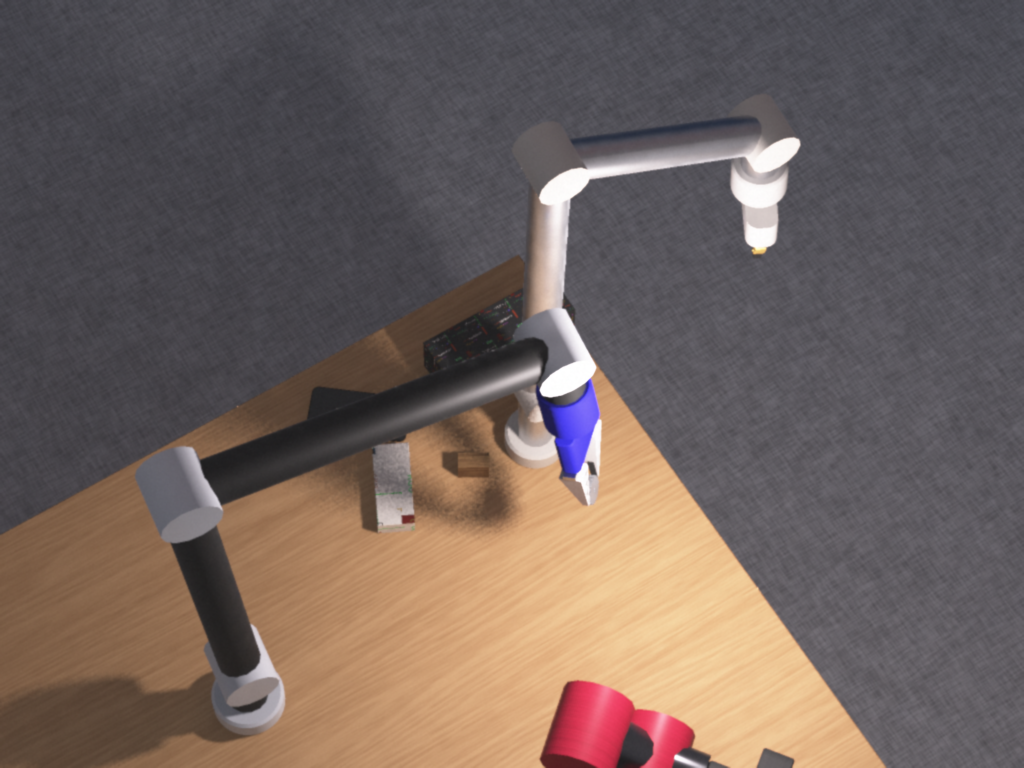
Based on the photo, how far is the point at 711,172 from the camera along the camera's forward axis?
502.2 cm

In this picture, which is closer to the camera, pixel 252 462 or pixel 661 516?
pixel 252 462

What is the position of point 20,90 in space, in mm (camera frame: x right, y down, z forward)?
(-932, -557, 5085)

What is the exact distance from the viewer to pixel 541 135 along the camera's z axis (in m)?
3.068

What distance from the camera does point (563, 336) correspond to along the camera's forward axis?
10.515 ft

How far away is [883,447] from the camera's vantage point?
477.0 centimetres

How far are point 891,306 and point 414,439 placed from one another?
4.702ft

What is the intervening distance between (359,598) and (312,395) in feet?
1.024

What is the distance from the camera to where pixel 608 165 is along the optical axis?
10.209 ft

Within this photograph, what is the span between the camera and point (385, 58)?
512.8cm

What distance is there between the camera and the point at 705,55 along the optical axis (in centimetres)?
514.0

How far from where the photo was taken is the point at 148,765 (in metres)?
3.532

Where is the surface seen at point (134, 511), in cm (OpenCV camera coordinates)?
(-52.0, 17.6, 369.6)

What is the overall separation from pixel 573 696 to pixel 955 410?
172.4 centimetres

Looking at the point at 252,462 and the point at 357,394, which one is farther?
the point at 357,394

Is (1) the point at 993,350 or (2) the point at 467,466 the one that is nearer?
(2) the point at 467,466

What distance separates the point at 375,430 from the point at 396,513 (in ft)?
2.042
